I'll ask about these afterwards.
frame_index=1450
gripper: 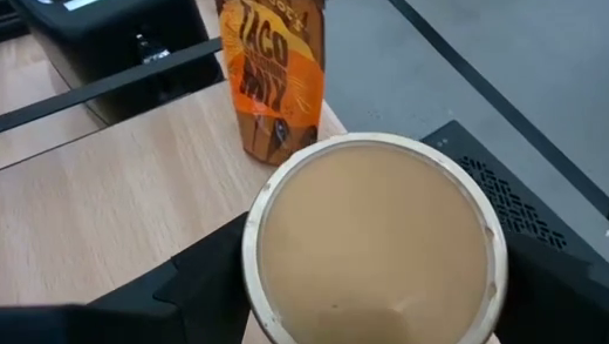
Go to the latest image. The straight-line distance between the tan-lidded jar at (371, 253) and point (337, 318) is 0.016 meters.
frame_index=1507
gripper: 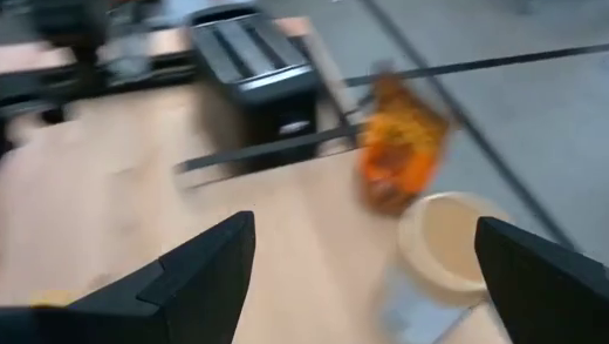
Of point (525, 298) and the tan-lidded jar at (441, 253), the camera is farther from the tan-lidded jar at (441, 253).
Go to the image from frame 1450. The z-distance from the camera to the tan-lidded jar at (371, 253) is 0.088 meters.
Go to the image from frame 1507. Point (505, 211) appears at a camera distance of 1.425 meters.
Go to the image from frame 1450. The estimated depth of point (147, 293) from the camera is 0.063 meters.
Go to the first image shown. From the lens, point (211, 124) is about 0.245 meters away.
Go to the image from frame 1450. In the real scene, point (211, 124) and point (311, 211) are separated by 0.170 meters, point to point.
